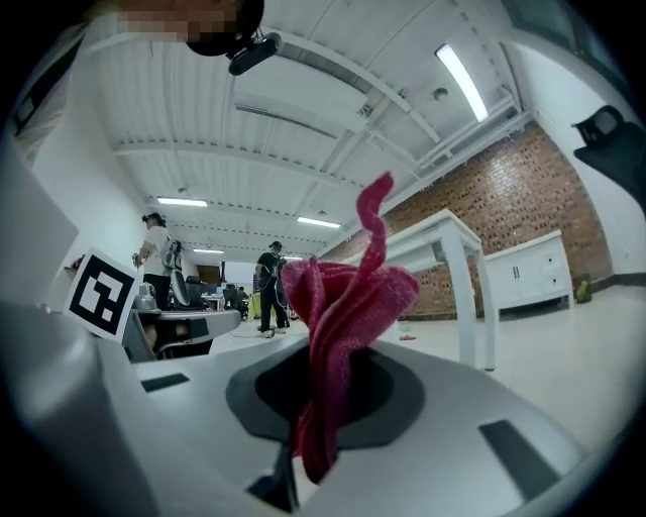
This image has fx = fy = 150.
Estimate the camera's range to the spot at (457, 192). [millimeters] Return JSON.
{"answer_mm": 1954}
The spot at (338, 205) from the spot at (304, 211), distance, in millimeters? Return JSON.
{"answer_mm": 921}
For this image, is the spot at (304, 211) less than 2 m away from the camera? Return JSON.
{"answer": false}
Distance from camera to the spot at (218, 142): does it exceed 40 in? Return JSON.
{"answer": true}
